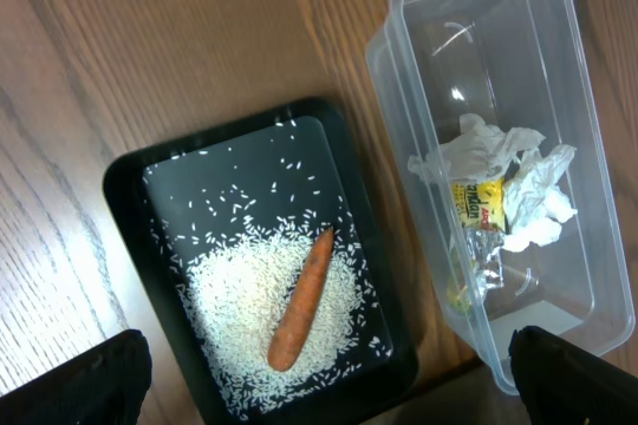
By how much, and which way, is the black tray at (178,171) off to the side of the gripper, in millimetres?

left: 124

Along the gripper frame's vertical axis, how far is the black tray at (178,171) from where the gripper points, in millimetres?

down: 37

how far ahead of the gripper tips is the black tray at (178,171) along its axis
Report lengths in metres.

0.231

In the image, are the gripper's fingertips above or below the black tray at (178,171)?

below

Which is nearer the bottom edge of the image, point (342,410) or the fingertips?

point (342,410)

